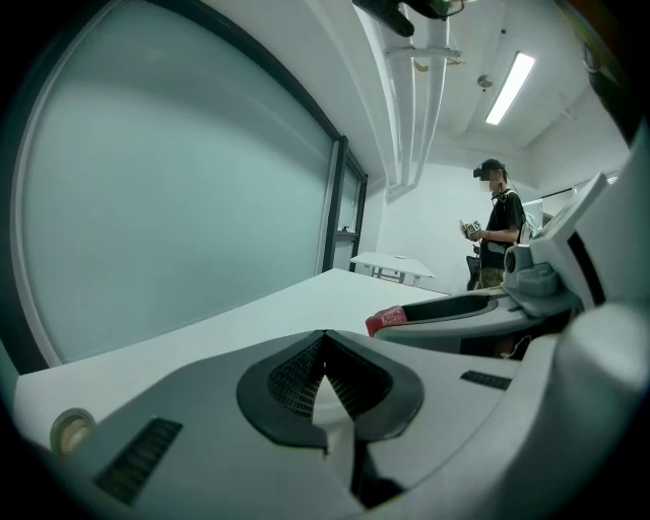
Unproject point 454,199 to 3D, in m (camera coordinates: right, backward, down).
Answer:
(2.431, -2.278, -1.109)

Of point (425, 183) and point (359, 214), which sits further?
point (425, 183)

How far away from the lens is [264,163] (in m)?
0.639

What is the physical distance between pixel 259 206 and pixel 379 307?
66.5 centimetres

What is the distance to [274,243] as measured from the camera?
0.832 metres

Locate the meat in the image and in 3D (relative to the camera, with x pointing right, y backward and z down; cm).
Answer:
(386, 322), at (4.8, -10.9, 5.0)

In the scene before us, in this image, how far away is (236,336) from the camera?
0.228 meters

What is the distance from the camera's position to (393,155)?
1644 mm

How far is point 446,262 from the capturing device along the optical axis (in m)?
2.478

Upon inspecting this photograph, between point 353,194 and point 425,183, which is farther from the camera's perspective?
point 425,183

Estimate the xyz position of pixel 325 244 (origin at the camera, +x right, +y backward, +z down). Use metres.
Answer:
(0.004, -1.331, -0.124)

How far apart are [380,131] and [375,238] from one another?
1.275 m

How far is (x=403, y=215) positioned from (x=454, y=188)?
115.5cm

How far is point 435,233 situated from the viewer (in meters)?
2.525

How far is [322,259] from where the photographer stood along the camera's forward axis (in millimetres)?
1358

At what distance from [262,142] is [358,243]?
5.839ft

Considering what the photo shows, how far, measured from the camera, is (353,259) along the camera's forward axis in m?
1.153

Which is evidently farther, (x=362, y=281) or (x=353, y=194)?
(x=353, y=194)

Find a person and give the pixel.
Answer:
(498,218)
